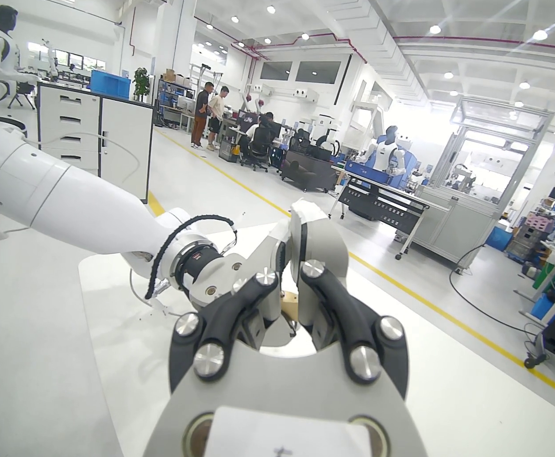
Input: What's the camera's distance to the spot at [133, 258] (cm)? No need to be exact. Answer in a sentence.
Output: From the lens, the spot at [133, 258] is about 29 cm away.
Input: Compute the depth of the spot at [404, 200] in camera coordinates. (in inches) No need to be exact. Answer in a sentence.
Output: From where the picture was taken, the spot at [404, 200] is about 104 in away.
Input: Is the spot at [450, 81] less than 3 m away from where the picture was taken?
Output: Nope.
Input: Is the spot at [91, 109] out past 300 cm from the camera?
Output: Nope.
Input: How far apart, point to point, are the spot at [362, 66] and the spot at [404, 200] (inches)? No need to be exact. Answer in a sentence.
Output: From the spot at [362, 66] to the spot at [404, 200] it is 176 in.
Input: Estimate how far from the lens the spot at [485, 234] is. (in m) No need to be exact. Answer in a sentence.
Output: The spot at [485, 234] has a depth from the camera of 2.29 m.
